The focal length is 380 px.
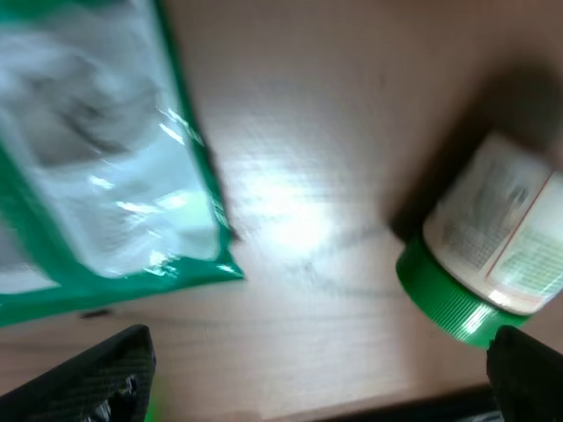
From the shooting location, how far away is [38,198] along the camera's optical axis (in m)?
0.157

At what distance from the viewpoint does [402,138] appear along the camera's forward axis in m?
0.177

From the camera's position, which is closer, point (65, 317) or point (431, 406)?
point (65, 317)

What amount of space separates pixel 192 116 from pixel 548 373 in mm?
147

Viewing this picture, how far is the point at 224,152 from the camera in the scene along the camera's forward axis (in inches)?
6.83

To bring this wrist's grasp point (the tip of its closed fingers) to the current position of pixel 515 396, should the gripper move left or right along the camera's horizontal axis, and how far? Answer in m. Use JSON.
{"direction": "right", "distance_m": 0.043}

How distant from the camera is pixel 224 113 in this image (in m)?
0.164

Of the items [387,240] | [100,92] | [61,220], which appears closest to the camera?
[100,92]

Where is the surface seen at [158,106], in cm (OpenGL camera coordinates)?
(-4.5, 3.9, -14.5)

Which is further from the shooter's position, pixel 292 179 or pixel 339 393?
pixel 339 393

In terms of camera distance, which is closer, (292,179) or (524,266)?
(524,266)

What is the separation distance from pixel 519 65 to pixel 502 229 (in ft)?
0.255

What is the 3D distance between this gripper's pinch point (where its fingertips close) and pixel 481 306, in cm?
9.9

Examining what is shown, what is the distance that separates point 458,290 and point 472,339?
26 mm

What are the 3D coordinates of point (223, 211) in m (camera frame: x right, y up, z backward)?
(-0.027, 0.000, -0.185)

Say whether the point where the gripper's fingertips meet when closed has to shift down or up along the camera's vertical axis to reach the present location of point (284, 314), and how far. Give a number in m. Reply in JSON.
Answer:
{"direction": "down", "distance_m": 0.030}

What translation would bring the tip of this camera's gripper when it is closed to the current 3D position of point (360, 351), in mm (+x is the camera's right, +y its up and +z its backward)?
(47, -64, -167)

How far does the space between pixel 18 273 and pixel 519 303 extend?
0.219 m

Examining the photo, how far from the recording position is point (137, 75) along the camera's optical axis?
13.7cm

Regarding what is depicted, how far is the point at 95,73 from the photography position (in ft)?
0.438

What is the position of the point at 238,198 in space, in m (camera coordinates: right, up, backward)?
(-0.020, 0.006, -0.187)

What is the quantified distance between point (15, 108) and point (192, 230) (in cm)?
7.8

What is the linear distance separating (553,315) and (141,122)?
0.996 feet

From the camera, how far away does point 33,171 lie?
0.150 meters

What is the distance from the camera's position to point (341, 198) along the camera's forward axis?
7.56 inches

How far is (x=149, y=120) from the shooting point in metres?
0.147

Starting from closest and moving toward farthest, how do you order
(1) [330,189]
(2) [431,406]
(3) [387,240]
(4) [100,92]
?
(4) [100,92] → (1) [330,189] → (3) [387,240] → (2) [431,406]
